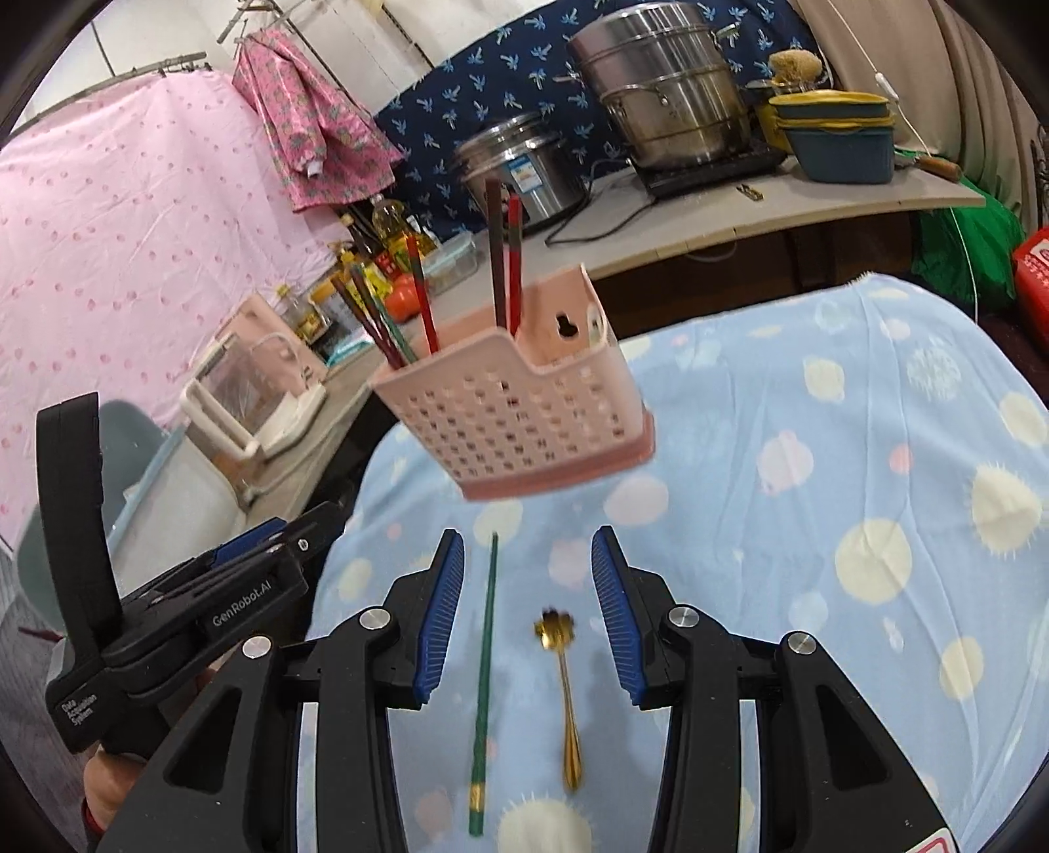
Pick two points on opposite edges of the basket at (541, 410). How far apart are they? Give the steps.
Actual span ~ 15.7 cm
Opposite edges: (472, 312), (551, 489)
Span in pixels = sqrt((551 - 472)**2 + (489 - 312)**2) = 194 px
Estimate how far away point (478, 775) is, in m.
0.189
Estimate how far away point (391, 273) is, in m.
0.990
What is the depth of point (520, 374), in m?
0.266
